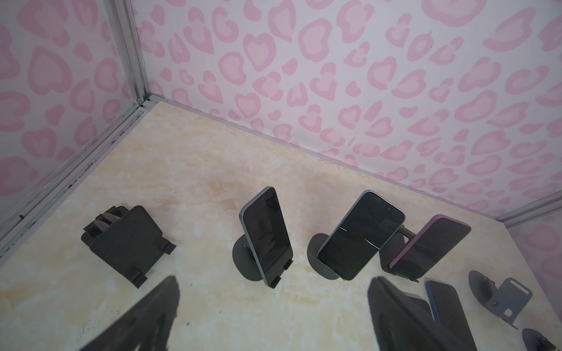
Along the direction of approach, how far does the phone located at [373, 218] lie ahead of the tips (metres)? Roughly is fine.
The phone located at [373, 218] is 0.19 m ahead.
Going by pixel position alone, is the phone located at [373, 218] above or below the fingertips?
In the photo, the phone located at [373, 218] is above the fingertips.
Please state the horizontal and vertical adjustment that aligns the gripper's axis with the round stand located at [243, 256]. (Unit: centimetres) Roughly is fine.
Shift 5 cm to the left and 20 cm down.
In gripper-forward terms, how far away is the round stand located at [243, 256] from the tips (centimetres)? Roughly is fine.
About 20 cm.
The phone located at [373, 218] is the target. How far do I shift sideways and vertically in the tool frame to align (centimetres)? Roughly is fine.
Aligning the claw with the phone located at [373, 218] in the end effector's frame takes 16 cm to the right and 11 cm down.
